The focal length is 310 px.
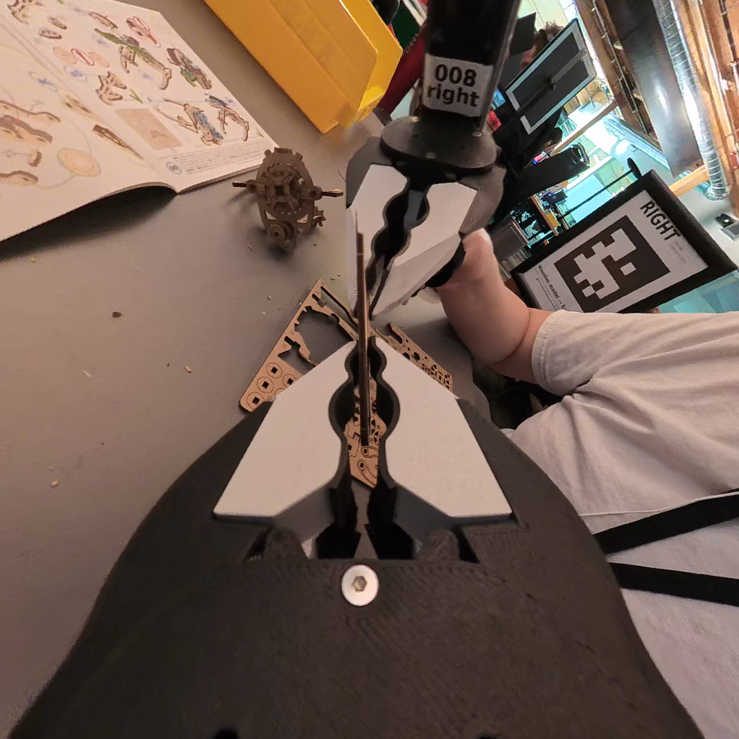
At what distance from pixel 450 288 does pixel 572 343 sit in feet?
0.562

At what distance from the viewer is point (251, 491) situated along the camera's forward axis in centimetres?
6.9

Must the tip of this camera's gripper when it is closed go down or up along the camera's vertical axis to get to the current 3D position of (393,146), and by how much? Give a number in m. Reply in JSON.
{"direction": "up", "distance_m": 0.120}

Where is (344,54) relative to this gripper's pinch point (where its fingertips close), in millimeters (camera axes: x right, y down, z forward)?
(-26, -318, 174)

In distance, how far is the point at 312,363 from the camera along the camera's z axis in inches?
8.48

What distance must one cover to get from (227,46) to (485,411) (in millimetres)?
576

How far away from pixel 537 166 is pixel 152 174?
2.361 m

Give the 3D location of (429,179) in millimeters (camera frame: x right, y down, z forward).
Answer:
(37, -117, 191)

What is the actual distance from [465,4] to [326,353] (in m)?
0.201

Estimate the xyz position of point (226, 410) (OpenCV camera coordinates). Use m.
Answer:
(-0.076, 0.022, 0.164)

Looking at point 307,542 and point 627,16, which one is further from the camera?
point 627,16

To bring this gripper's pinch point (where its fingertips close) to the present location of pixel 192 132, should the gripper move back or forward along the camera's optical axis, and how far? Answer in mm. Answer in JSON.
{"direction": "forward", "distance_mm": 78}

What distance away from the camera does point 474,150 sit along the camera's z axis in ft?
0.618

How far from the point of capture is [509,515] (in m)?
0.064

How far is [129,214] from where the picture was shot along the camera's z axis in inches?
6.81

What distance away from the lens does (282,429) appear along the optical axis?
8.6cm

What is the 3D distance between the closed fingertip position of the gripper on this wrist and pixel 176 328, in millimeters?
103

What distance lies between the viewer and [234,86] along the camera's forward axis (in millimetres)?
299

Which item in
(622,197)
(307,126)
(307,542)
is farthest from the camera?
(622,197)

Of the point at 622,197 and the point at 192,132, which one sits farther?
the point at 622,197

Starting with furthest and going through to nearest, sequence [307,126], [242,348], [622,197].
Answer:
[622,197] > [307,126] > [242,348]

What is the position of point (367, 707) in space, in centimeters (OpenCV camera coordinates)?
(0.0, 4.2, 3.9)

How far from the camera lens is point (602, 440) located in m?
0.290

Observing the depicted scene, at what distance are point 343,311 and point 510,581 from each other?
0.238 m

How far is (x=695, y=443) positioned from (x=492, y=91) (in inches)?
11.50

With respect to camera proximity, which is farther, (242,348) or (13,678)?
(242,348)

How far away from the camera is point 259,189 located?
0.225 meters
